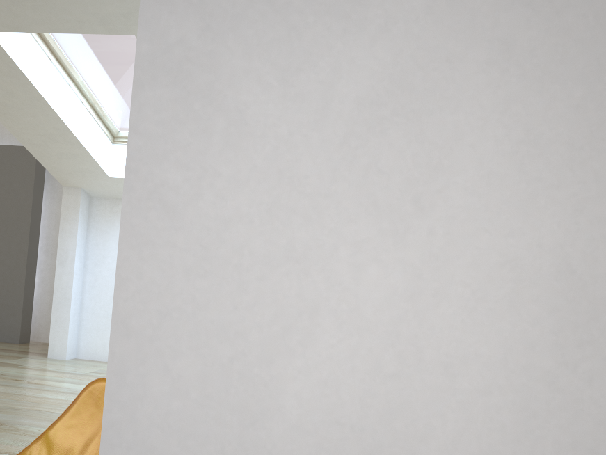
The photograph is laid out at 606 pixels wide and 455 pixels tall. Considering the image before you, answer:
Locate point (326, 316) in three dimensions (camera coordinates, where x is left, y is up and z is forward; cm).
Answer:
(-1, -4, 26)

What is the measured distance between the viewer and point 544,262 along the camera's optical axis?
249 millimetres

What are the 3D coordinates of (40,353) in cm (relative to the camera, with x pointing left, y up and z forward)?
(271, -131, 645)

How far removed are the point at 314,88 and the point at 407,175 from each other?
0.06m

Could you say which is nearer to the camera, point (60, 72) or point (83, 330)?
point (60, 72)

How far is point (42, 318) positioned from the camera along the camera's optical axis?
736cm

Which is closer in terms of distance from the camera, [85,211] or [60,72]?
[60,72]

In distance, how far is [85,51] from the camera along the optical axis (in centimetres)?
501

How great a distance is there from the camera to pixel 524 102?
257mm

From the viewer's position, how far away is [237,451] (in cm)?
27

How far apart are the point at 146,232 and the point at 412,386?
0.14 metres

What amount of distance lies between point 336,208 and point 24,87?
205 inches

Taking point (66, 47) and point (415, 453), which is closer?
point (415, 453)

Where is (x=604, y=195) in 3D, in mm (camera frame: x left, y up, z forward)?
(-123, 13, 247)

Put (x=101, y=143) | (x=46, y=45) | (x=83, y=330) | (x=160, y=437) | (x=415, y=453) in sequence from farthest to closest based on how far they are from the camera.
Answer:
(x=83, y=330) > (x=101, y=143) > (x=46, y=45) > (x=160, y=437) > (x=415, y=453)

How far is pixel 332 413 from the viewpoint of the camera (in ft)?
0.85

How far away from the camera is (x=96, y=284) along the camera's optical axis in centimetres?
635

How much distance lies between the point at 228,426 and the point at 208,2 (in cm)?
19

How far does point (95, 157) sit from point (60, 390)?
214 cm

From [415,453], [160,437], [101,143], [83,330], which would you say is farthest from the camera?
[83,330]

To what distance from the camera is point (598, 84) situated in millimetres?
252

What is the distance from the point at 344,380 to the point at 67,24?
4430 mm

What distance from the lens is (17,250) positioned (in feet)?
23.5
